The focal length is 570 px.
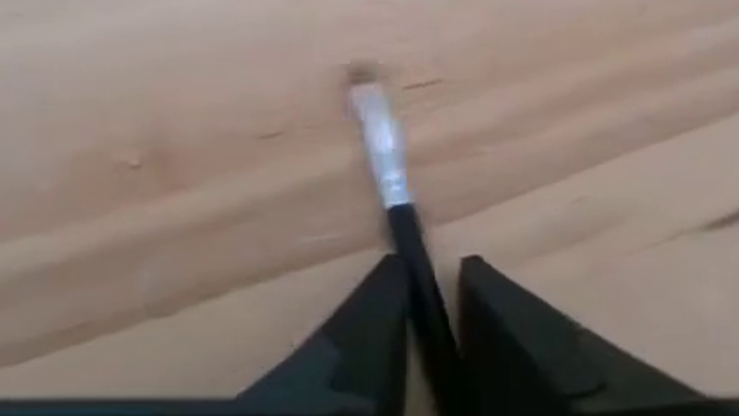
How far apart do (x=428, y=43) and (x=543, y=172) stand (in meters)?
0.035

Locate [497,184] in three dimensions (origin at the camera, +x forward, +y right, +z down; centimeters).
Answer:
(10.5, 2.4, -0.4)

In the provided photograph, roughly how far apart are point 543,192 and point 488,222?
0.013m

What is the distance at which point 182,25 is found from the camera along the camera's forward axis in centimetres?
11.2

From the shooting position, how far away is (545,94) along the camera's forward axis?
113 mm

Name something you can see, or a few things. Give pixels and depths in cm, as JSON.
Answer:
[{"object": "thin dark makeup brush", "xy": [388, 169], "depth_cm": 10.4}]

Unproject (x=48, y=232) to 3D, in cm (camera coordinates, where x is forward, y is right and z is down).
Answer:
(9.7, -5.4, 0.4)

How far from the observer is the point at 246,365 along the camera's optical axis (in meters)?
0.092

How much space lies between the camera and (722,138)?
0.367ft

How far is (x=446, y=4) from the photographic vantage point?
0.119 meters

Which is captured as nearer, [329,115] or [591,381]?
[591,381]

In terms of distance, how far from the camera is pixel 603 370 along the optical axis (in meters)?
0.065

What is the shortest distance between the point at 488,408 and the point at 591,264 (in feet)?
0.108

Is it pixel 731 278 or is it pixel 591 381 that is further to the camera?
pixel 731 278

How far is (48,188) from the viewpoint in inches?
3.90

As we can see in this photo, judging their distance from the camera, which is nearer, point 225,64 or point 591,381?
point 591,381

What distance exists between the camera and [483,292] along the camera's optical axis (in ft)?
0.293

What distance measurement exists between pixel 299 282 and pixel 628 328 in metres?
0.057
